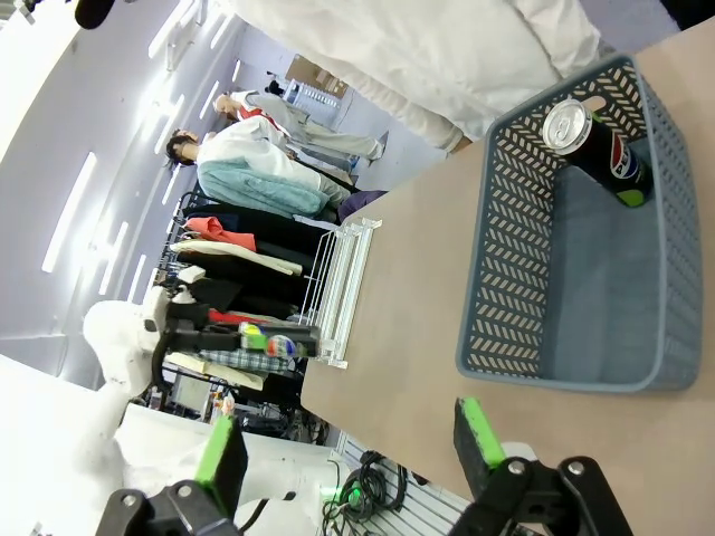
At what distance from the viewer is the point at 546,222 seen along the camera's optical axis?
1.631 ft

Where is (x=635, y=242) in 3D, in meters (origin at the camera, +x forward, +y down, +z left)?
(0.380, -0.042, -0.318)

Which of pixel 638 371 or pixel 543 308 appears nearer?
pixel 638 371

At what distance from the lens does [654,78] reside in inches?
15.24

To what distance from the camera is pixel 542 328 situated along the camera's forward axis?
47.4 cm

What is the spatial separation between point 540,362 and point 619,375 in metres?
0.117

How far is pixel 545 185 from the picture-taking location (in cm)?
50.4

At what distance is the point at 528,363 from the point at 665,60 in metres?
0.452

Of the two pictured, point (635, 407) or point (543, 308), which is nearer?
point (635, 407)

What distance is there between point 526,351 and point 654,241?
7.84 inches

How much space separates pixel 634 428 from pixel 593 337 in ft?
0.375

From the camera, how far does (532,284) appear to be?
470 mm

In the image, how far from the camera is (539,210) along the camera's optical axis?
49.0 cm

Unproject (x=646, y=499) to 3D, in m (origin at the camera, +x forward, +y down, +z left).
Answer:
(0.282, 0.216, -0.291)

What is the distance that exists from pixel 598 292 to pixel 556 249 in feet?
0.314

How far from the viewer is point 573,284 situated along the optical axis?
17.65 inches

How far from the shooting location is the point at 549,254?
1.621 feet

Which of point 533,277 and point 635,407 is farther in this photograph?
point 533,277

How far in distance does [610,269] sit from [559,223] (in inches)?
4.64

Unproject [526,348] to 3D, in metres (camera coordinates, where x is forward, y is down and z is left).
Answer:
(0.455, 0.082, -0.211)

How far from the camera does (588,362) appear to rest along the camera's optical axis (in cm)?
39.8
